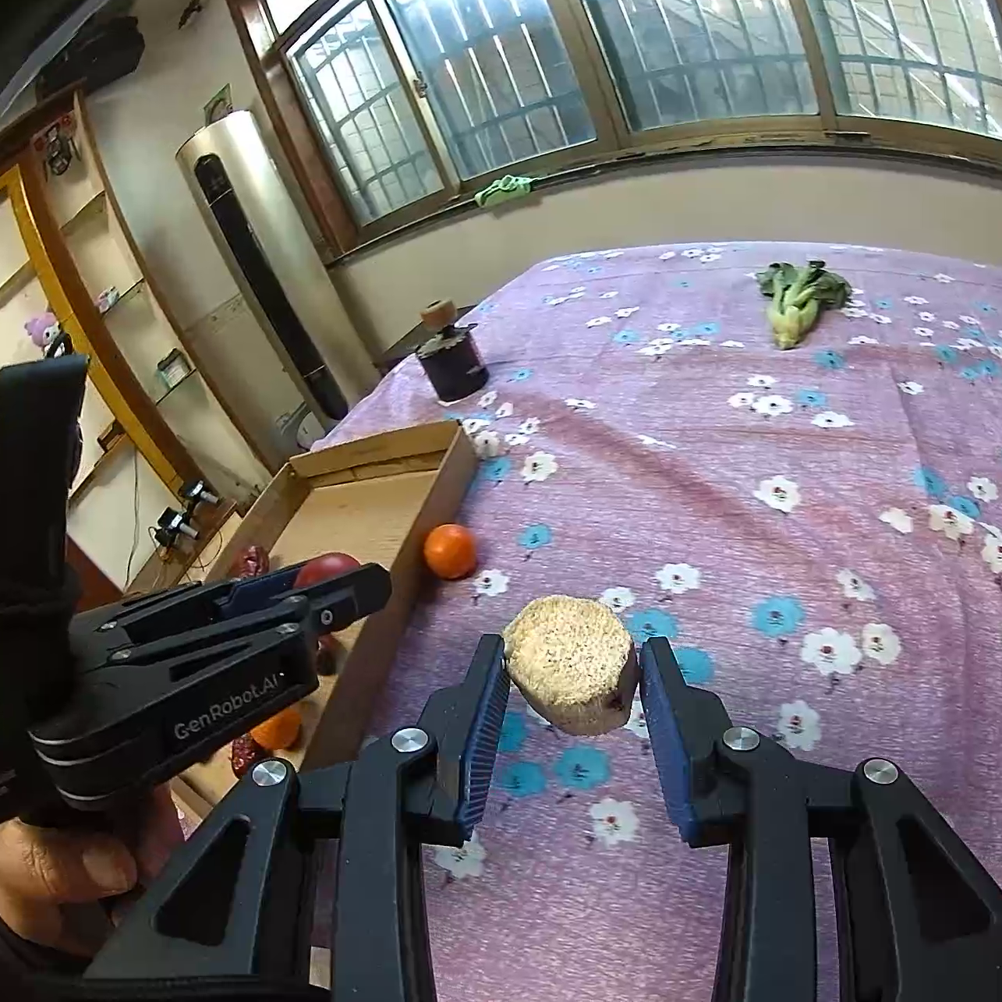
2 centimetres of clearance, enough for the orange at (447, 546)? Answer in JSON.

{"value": false}

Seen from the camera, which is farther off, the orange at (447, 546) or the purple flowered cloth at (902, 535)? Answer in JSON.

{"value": "orange"}

